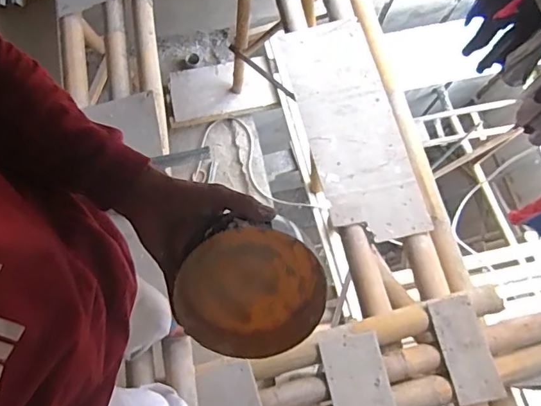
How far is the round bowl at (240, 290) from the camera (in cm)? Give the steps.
Edges: (171, 292), (327, 292)
Real size ≈ 15.6 cm
Size in pixels = 327 - 171 = 156 px
Focal length ≈ 490 px
Depth = focal length × real size / size in pixels = 490 × 15.6 / 156 = 49.0 cm
